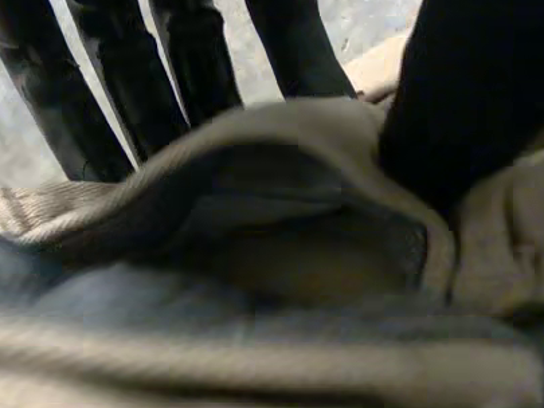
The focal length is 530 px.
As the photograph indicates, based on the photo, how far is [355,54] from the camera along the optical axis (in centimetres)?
45.2

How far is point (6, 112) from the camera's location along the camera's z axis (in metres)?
0.439

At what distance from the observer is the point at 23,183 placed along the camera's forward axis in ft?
1.463

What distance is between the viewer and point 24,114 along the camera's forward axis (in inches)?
17.36

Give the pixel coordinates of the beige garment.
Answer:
(227, 357)
